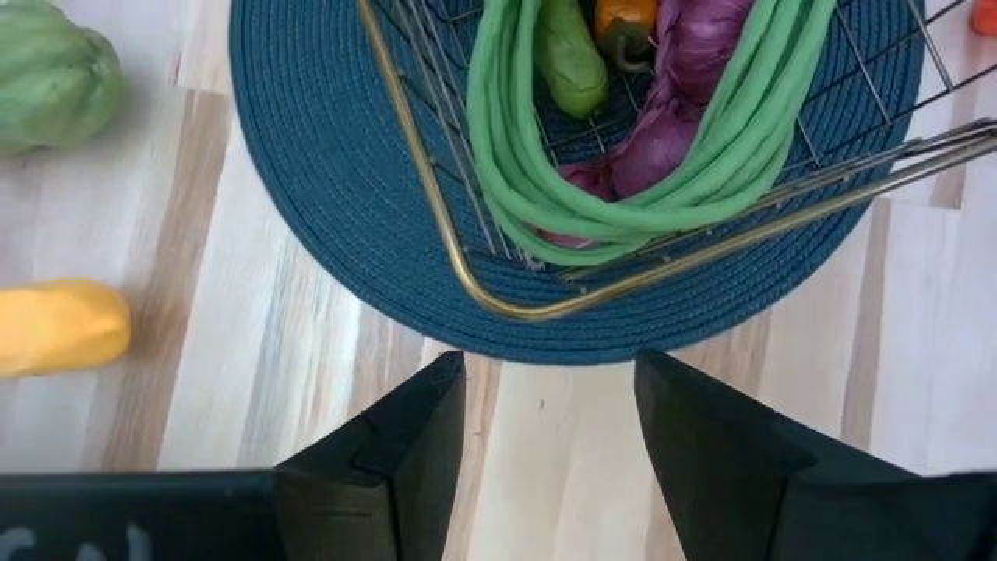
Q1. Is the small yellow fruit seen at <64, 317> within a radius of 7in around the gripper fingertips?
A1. no

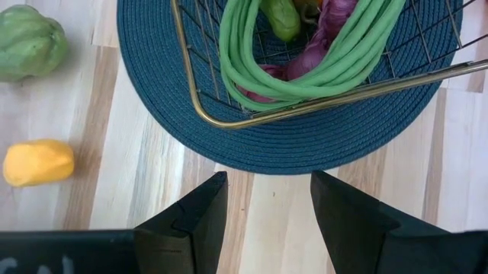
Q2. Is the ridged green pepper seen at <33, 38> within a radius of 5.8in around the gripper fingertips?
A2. no

